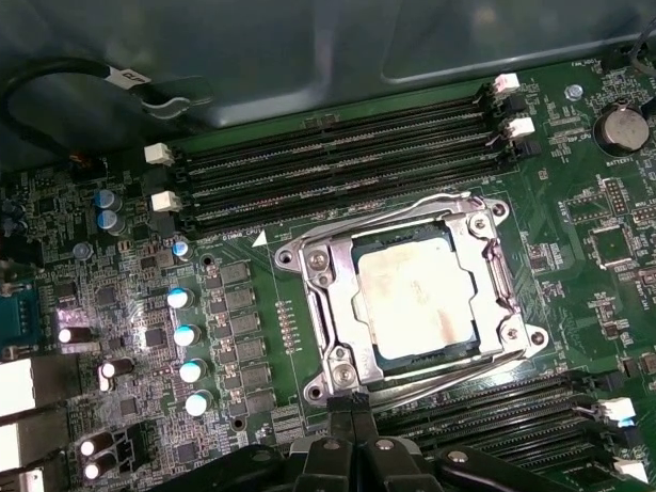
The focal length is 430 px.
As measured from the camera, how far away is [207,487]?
90mm

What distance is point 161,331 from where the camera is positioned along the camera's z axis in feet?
0.56

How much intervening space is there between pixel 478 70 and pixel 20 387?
218 millimetres

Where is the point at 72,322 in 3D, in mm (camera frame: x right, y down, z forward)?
(-104, 31, 168)

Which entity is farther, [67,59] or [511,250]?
[511,250]

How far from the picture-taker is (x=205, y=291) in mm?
173

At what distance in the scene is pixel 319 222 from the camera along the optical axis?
0.591ft

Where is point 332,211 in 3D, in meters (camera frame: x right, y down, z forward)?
(0.002, -0.014, 0.181)

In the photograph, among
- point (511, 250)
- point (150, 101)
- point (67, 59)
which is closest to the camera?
point (67, 59)

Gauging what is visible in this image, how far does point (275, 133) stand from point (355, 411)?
11.9 cm

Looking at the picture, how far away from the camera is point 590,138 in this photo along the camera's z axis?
193 millimetres

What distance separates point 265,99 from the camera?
181 millimetres

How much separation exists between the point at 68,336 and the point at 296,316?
0.09 m

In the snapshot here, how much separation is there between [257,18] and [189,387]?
136 mm

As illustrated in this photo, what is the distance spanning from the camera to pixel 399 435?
0.16m

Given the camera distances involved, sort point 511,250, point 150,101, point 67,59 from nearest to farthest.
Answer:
point 67,59, point 150,101, point 511,250

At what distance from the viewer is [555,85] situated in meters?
0.20

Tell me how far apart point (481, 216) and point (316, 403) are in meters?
0.10

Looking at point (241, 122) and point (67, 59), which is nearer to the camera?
point (67, 59)

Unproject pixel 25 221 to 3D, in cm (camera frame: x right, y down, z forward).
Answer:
(-12.8, -1.0, 17.5)

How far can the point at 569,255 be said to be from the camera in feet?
0.60

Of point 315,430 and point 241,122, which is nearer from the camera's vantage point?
point 315,430

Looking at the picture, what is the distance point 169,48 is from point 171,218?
59 millimetres
